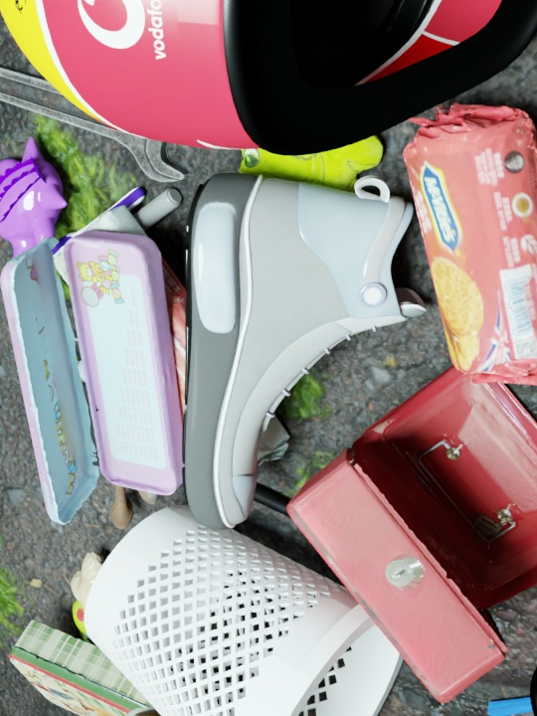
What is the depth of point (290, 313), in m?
0.578
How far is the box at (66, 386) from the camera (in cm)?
66.6
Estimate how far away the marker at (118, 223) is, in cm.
71.9
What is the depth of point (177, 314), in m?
0.688
